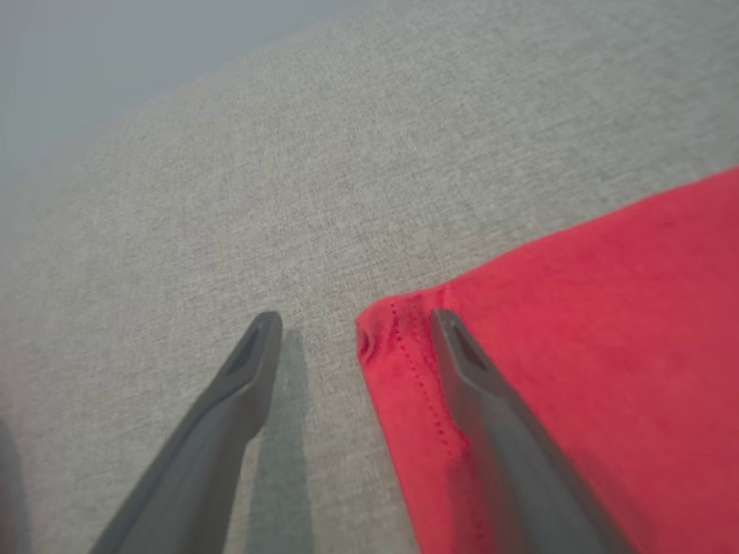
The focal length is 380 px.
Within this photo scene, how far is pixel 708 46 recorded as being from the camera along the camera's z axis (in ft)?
0.406

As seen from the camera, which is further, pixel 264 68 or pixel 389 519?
pixel 264 68

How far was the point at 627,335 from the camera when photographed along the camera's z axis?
3.35 inches

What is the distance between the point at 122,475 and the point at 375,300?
0.281 ft

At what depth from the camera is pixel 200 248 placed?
13.6cm

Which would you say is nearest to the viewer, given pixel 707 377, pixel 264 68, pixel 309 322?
pixel 707 377

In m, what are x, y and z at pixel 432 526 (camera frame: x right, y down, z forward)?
(0.013, 0.051, 0.074)

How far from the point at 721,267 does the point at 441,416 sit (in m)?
0.073

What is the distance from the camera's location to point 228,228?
138mm

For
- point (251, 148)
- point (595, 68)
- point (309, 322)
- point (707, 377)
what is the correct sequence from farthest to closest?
1. point (251, 148)
2. point (595, 68)
3. point (309, 322)
4. point (707, 377)

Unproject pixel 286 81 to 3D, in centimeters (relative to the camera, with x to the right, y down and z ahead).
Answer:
(-4.0, -9.6, 18.6)

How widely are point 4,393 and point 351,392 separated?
13.1 cm

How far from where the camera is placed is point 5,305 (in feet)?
0.503

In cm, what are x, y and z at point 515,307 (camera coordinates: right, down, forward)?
(3.7, 0.8, 9.6)

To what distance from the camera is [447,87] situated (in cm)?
14.7

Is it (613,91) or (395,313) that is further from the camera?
(613,91)

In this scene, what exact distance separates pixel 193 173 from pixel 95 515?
0.129 metres

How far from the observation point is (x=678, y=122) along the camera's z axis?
111 mm

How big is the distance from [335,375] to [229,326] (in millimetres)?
39

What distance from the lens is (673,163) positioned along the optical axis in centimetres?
10.4

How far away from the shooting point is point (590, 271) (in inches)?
3.73

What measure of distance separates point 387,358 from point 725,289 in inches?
3.09

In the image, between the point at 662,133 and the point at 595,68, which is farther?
the point at 595,68
